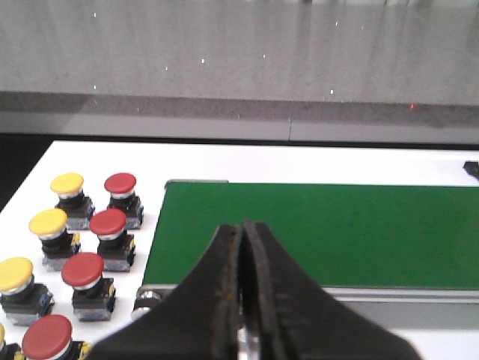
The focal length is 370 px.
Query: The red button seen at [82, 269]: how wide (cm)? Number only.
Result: 3.8
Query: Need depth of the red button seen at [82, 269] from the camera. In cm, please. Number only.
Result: 34.8
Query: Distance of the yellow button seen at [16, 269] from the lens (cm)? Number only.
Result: 34.7
